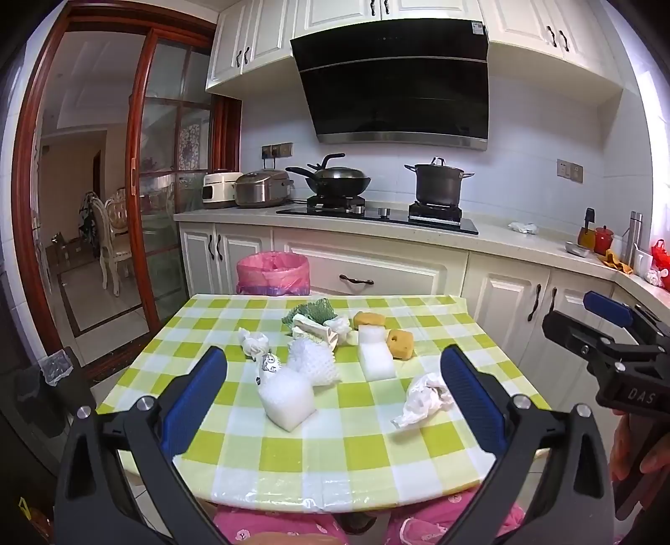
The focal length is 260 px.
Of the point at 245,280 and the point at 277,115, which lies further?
the point at 277,115

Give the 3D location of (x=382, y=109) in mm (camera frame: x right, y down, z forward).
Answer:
(231, -788, 1025)

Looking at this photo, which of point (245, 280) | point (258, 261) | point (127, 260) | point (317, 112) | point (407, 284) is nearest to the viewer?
point (245, 280)

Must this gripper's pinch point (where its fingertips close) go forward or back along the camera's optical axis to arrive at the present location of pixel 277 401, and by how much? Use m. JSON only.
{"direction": "forward", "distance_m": 0.170}

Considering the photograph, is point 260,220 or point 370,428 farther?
point 260,220

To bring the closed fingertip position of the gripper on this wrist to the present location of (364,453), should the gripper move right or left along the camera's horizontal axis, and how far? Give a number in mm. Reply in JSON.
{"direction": "right", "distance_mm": 41}

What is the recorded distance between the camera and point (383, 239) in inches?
32.51

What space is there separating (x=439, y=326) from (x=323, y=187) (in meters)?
0.755

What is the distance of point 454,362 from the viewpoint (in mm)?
98

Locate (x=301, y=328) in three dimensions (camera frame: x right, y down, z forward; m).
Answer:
(-0.063, 0.102, 0.494)

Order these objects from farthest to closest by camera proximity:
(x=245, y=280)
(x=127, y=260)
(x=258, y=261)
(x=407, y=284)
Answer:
(x=127, y=260), (x=258, y=261), (x=407, y=284), (x=245, y=280)

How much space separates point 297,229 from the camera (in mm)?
962

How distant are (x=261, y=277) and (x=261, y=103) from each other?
4.761ft

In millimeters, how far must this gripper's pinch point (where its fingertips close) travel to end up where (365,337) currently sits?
349

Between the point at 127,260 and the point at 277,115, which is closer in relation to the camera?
the point at 277,115

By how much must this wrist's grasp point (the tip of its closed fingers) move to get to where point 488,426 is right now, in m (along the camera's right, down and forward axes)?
(0.053, 0.017, -0.064)

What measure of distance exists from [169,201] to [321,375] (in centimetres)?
159.8

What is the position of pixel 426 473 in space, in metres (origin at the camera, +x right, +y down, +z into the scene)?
(0.118, 0.252, 0.245)

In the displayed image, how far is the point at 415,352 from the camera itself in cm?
49.9

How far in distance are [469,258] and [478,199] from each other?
60.5cm

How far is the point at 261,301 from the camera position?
0.710 m

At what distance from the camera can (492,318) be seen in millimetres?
732

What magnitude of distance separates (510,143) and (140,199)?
2065 mm

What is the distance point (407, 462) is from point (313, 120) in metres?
1.440

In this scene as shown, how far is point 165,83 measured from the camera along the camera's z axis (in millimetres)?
1041

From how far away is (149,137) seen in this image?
111.1 centimetres

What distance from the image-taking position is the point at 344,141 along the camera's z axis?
128.9 cm
